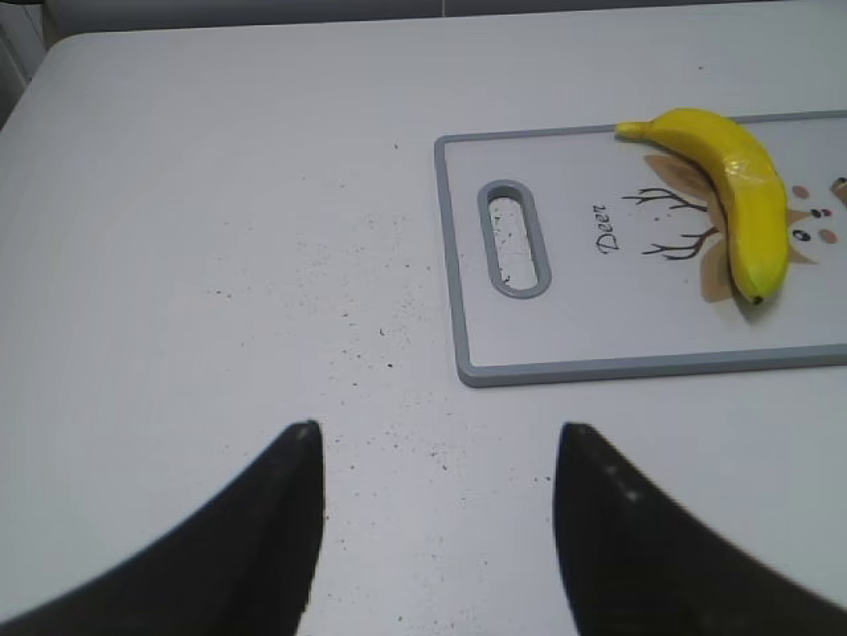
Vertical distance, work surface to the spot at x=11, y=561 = 0.0 in
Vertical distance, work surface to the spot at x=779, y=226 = 1.4 in
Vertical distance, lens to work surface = 13.0 in
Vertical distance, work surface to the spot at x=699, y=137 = 1.3 in
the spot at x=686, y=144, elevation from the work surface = 0.9 in
